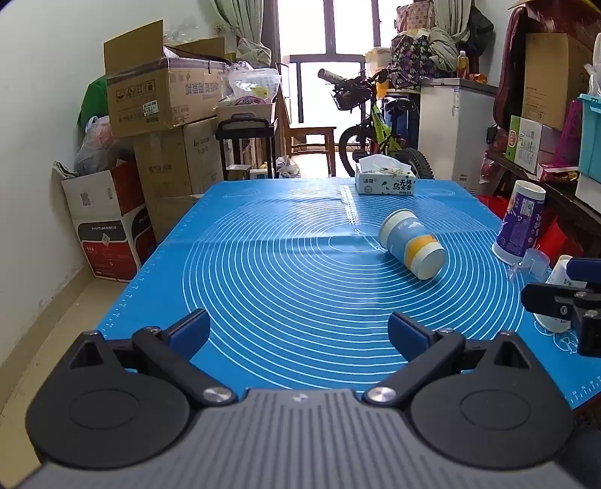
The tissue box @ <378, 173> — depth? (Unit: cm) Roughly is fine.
59 centimetres.
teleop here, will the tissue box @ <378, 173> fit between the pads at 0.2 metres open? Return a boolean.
True
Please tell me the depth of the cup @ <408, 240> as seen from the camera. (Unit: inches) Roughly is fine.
13 inches.
